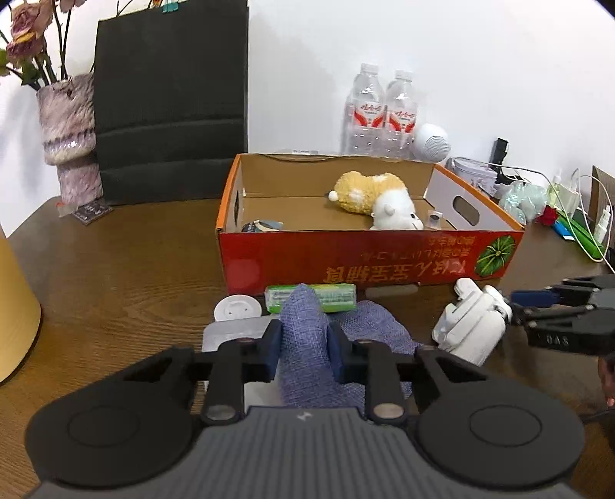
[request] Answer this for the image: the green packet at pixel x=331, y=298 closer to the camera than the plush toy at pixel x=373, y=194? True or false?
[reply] True
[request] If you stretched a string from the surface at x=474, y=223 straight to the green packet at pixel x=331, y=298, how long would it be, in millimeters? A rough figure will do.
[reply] Approx. 269 millimetres
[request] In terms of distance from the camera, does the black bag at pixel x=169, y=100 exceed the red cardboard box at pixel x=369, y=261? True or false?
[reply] True
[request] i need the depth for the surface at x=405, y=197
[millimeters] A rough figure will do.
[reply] Approx. 353 millimetres
